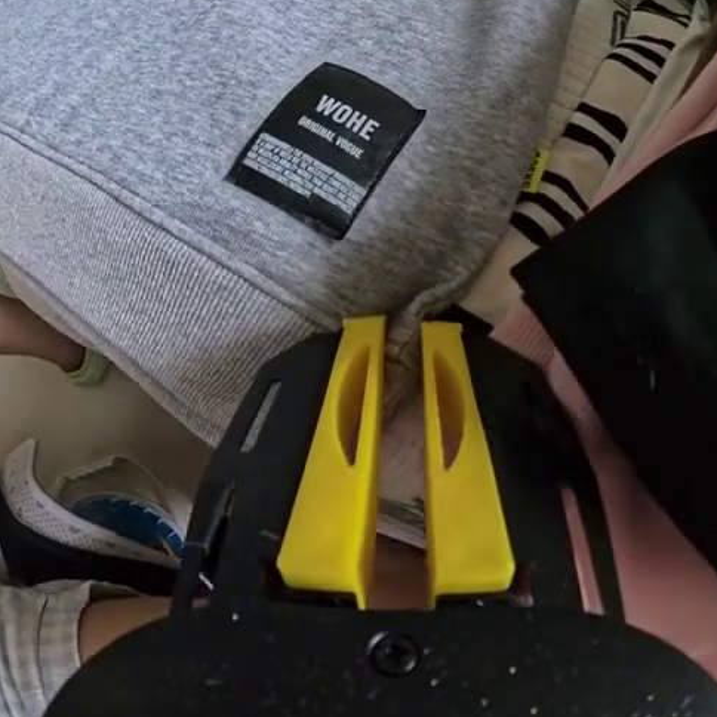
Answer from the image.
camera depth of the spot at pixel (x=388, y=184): 22.2 cm.
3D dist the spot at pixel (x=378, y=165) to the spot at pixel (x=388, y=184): 1.3 cm.
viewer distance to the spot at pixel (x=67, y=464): 85.1 cm.
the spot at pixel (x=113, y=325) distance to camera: 23.4 cm.
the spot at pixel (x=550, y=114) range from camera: 24.0 cm.
